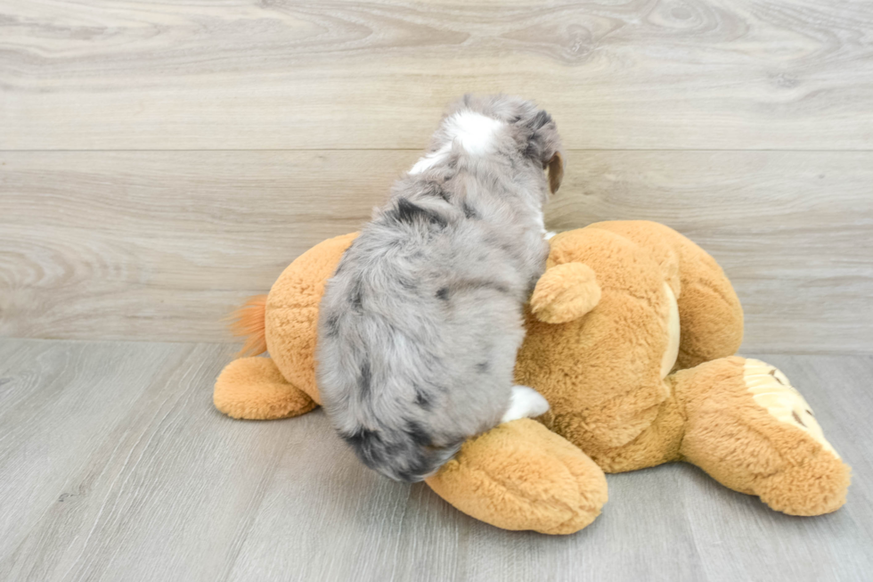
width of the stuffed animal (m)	0.242
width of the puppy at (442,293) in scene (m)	0.138
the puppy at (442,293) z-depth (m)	0.593
